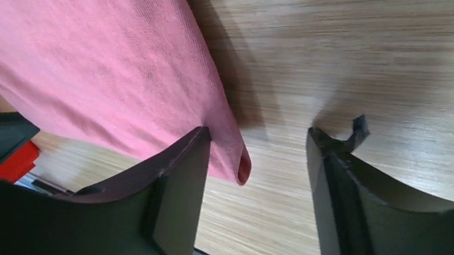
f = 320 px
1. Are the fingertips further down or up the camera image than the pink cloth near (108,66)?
down
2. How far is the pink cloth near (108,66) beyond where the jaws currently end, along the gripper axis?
0.034 meters
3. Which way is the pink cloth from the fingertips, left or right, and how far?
left by 0.077 meters
